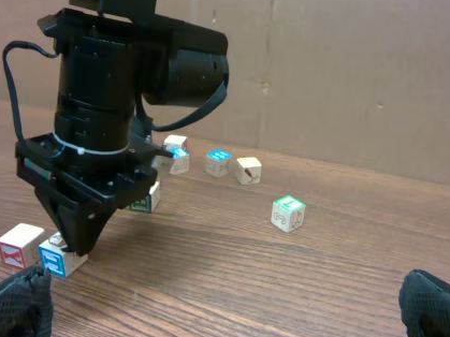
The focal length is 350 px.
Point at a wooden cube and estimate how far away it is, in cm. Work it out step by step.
Position in the image: (18, 242)
Edge pixels: (12, 266), (25, 224)
Span in pixels = √((25 − 12)² + (266 − 224)²) = 44 px
True span ≈ 4.1 cm
Depth = focal length × true span / span in pixels = 350 × 4.1 / 44 = 32.6 cm
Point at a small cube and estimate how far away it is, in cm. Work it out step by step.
Position in the image: (288, 207)
Edge pixels: (285, 231), (290, 197)
Span in pixels = √((290 − 285)² + (231 − 197)²) = 34 px
True span ≈ 4.2 cm
Depth = focal length × true span / span in pixels = 350 × 4.2 / 34 = 43.2 cm
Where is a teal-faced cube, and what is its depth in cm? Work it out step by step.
Position in the image: (219, 156)
Edge pixels: (216, 176), (220, 150)
Span in pixels = √((220 − 216)² + (176 − 150)²) = 26 px
True span ≈ 4.2 cm
Depth = focal length × true span / span in pixels = 350 × 4.2 / 26 = 56.5 cm
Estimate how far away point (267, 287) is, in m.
0.343
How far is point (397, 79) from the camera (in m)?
0.537
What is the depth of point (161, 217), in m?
0.436
